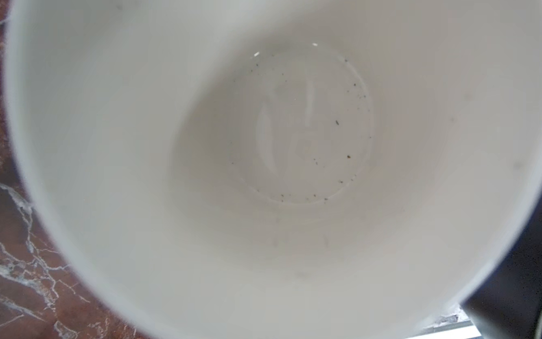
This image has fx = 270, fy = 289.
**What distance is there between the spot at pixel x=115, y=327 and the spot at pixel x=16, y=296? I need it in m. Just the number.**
0.065

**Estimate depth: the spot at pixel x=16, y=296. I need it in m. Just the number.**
0.207

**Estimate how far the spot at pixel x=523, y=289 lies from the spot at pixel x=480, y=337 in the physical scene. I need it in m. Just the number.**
0.154

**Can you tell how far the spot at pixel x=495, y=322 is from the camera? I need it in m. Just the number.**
0.095

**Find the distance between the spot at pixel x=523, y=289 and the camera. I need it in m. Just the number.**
0.084

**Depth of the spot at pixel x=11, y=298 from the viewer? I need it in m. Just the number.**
0.207

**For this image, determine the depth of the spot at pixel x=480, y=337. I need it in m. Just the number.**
0.194

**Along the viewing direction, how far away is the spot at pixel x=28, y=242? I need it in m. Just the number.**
0.199

